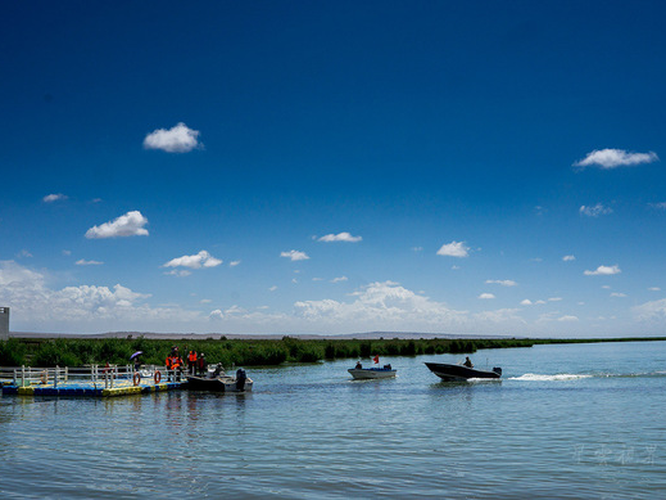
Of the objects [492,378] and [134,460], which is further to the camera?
[492,378]

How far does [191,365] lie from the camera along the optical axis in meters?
45.4

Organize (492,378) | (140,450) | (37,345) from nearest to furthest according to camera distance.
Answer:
(140,450), (492,378), (37,345)

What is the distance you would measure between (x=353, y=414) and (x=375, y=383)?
68.2 feet

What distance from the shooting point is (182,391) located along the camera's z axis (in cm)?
4285

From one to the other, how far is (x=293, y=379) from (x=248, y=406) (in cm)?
2128

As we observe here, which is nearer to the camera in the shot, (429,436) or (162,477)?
(162,477)

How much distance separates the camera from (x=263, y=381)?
5473 cm

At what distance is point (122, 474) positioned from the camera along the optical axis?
17299 millimetres

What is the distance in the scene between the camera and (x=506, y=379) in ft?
185

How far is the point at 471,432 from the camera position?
1016 inches

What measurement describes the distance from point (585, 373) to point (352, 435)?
150 ft

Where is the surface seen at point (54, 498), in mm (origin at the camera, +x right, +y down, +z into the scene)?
(-6071, 5401, 14759)

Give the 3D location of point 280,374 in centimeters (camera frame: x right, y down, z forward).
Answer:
(-488, 1153, 6318)

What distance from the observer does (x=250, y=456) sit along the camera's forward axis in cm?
2017

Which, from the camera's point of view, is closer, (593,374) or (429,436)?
(429,436)

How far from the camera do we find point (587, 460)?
19.6 m

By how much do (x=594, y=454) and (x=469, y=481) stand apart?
6.08m

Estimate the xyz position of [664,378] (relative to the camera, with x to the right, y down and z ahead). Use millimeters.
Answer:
(26844, 10417, 56085)

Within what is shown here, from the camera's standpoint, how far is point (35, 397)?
124 ft

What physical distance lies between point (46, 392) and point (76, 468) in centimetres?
2259

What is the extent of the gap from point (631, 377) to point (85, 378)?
45117 mm

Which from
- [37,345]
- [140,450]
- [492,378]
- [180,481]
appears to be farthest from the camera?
[37,345]
